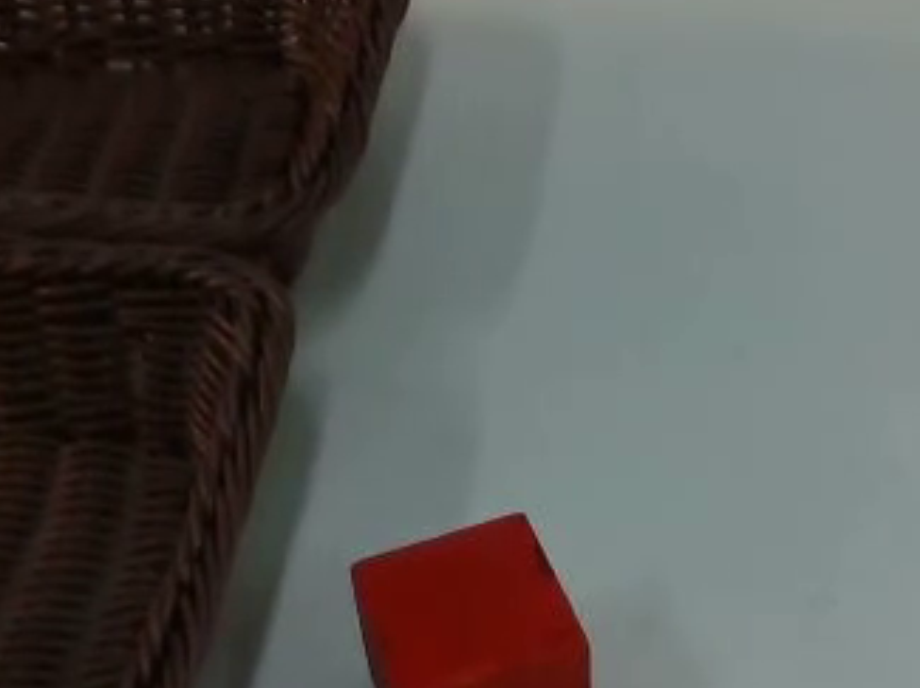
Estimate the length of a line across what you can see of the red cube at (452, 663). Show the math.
Real size ~ 5.2 cm
Edges: (378, 687), (578, 624)
Apparent size = sqrt((578 - 378)**2 + (687 - 624)**2) = 210 px
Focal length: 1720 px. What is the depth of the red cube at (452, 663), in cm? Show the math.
Distance = focal length * real size / apparent size = 1720 * 5.2 / 210 = 42.6 cm
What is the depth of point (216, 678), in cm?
48.7
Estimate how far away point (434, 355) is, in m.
0.570
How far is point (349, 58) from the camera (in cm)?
56.6
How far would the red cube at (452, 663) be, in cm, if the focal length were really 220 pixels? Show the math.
Distance = focal length * real size / apparent size = 220 * 5.2 / 210 = 5.4 cm
